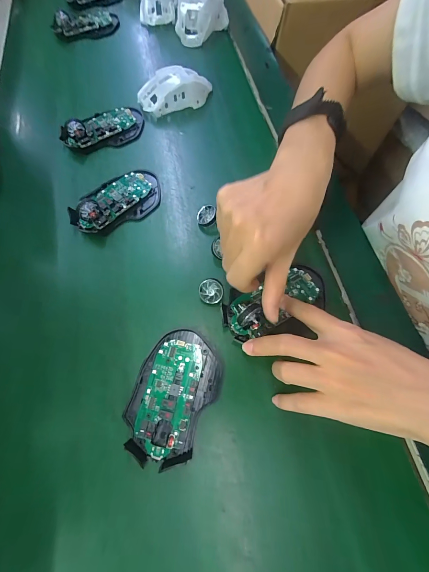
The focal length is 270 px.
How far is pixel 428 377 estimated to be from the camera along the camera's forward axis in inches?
7.01

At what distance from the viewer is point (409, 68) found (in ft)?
0.777

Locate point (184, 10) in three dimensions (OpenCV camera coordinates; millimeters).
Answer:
(-53, -477, 474)

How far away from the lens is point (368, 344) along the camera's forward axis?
0.645ft

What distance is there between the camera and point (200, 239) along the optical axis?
1.050 feet

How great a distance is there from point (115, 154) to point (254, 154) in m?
0.197

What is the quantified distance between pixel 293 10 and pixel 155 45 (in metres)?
0.247

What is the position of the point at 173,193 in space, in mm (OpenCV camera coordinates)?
(-54, -118, 346)

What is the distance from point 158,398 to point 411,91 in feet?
1.181

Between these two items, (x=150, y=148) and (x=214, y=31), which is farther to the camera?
(x=214, y=31)

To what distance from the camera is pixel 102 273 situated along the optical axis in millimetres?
306

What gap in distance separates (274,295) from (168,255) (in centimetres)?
14.6

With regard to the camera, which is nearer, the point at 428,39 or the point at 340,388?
the point at 340,388

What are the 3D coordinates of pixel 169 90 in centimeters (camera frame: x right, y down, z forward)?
(-6.6, -28.1, 39.0)

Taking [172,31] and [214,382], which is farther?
[172,31]

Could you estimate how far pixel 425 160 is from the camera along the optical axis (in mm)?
214

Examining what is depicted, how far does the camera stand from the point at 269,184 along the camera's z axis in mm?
207

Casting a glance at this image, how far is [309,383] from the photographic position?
0.660 ft

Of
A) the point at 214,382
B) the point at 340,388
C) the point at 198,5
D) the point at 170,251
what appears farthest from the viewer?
the point at 198,5

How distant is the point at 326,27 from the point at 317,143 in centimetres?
45.0

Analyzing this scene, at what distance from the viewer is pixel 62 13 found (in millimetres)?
497

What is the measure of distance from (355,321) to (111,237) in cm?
29.0

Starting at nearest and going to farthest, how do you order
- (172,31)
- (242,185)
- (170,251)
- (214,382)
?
(242,185) < (214,382) < (170,251) < (172,31)
